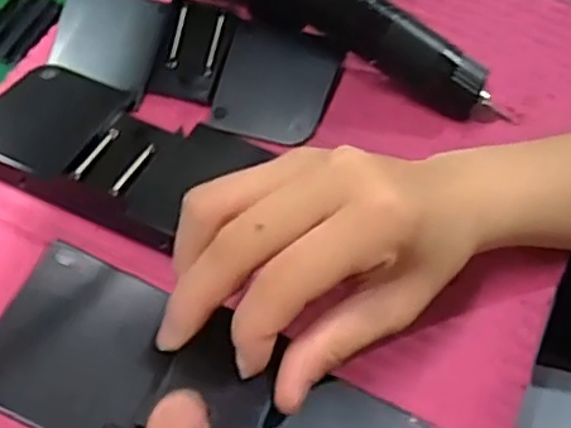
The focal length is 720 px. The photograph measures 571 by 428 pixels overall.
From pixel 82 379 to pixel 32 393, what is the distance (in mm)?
17

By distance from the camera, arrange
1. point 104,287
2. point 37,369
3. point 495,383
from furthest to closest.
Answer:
1. point 495,383
2. point 104,287
3. point 37,369

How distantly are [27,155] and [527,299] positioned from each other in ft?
0.85

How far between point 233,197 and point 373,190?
0.05 metres

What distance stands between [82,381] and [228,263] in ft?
0.22

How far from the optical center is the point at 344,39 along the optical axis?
0.40 m

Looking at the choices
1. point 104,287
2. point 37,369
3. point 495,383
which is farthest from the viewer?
point 495,383

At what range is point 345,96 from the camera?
16.07 inches

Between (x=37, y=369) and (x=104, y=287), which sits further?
(x=104, y=287)

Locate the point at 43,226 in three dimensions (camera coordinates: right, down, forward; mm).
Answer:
(-123, 6, 372)

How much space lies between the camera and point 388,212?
9.51 inches

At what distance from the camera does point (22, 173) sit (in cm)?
36.9

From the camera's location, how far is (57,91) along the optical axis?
1.311ft

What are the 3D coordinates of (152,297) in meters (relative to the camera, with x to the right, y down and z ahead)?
(-0.052, 0.032, 0.286)

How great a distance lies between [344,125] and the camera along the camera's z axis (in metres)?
0.40

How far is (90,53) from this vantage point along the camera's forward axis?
0.41 metres

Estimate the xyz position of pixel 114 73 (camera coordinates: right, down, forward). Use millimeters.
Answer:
(-95, -79, 406)

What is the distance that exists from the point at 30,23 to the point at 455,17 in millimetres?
262

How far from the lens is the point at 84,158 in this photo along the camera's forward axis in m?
0.37

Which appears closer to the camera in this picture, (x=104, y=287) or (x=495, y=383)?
(x=104, y=287)

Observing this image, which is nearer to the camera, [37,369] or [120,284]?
[37,369]

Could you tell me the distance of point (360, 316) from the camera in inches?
10.47

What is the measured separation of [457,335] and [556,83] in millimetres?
178
